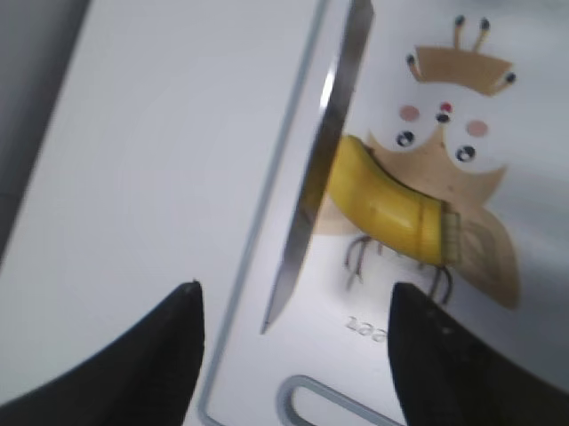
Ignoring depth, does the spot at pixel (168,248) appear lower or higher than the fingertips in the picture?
The spot at pixel (168,248) is higher in the picture.

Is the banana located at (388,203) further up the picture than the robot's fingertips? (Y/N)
Y.

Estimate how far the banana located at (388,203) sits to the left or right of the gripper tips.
Should be 5cm to the right.

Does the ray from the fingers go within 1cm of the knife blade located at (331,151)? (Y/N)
N

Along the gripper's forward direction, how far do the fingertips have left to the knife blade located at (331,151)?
Approx. 16cm.

